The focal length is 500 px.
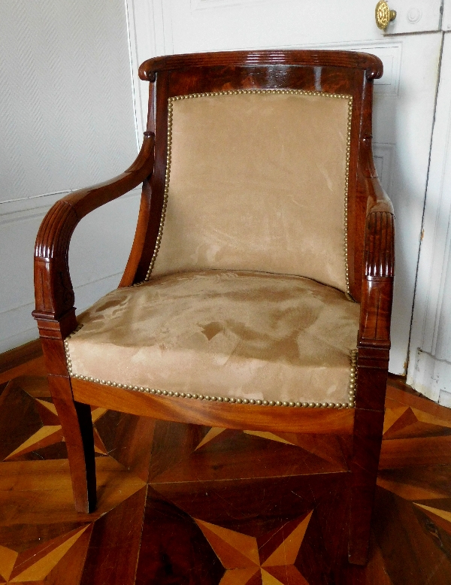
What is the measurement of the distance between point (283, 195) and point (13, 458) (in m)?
0.83

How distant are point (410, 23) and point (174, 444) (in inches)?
42.2

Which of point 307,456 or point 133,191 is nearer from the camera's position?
point 307,456

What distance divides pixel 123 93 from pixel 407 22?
983 millimetres

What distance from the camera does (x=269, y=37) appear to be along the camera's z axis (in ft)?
4.31

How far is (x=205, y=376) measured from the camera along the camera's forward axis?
0.76 meters

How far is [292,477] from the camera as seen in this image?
41.2 inches

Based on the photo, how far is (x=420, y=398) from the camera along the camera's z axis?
130 centimetres

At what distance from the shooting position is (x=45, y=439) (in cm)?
118

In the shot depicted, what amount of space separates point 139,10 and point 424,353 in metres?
1.33

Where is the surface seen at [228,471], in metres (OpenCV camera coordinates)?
(0.01, 0.38, 1.07)

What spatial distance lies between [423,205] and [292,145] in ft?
1.26

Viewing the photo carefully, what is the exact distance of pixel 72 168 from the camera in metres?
1.65

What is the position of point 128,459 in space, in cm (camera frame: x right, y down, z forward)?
(-21, 37, 111)

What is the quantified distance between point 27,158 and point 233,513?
3.85ft

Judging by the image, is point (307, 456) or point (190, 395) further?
point (307, 456)

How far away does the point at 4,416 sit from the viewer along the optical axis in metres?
1.26

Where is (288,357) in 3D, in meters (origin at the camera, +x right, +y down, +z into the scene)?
(0.09, 0.09, 0.73)

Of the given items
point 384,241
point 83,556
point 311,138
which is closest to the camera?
point 384,241

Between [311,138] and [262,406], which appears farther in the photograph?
[311,138]

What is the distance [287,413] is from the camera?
30.1 inches

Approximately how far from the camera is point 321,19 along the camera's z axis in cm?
122

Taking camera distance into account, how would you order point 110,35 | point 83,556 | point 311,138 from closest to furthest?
point 83,556 → point 311,138 → point 110,35
